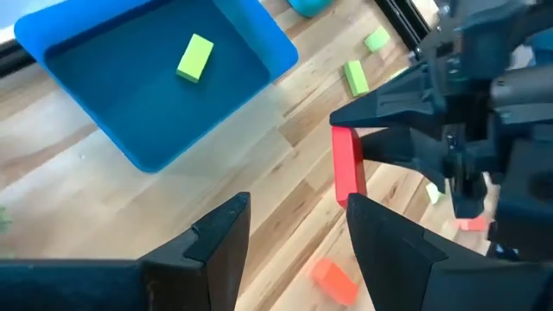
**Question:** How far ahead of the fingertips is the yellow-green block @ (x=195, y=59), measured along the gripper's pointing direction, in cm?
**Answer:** around 29.5 cm

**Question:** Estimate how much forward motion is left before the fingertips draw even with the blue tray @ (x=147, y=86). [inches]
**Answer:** around 10.5 in

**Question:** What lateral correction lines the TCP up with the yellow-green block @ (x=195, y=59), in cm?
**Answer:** 12.1 cm left

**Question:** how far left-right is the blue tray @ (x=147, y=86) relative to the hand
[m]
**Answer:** 0.178 m left

